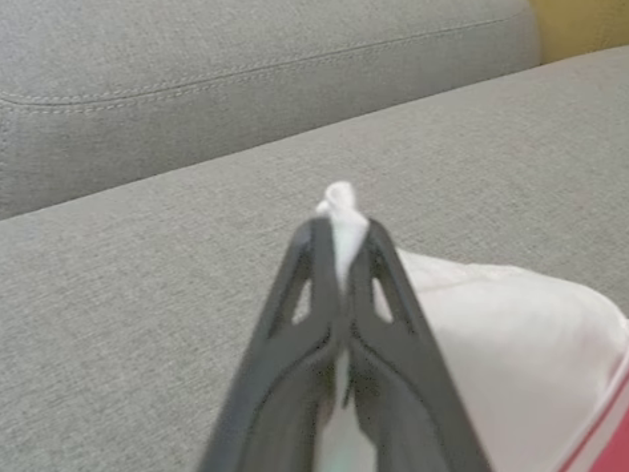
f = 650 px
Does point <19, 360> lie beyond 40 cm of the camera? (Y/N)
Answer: N
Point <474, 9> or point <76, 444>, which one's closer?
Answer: point <76, 444>
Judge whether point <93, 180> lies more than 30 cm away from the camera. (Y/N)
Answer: Y
